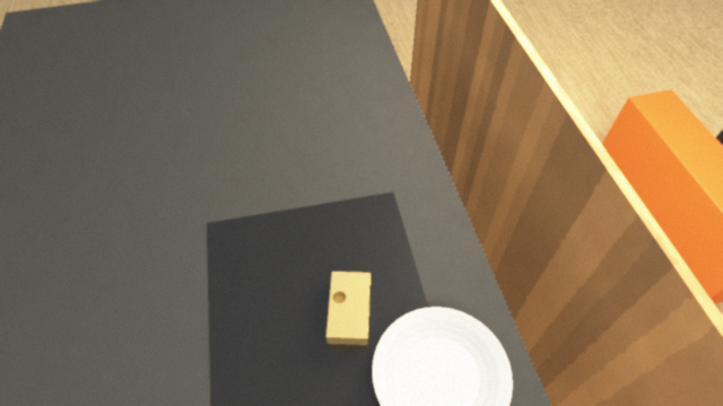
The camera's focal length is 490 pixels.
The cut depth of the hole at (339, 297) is 0.8 inches.
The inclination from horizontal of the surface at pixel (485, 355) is 24 deg.
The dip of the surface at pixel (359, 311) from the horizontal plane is 0 deg.
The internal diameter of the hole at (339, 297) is 1.0 inches.
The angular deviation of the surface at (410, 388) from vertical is 89 deg.
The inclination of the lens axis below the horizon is 54 deg.
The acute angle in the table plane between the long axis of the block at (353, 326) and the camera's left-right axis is 88 deg.
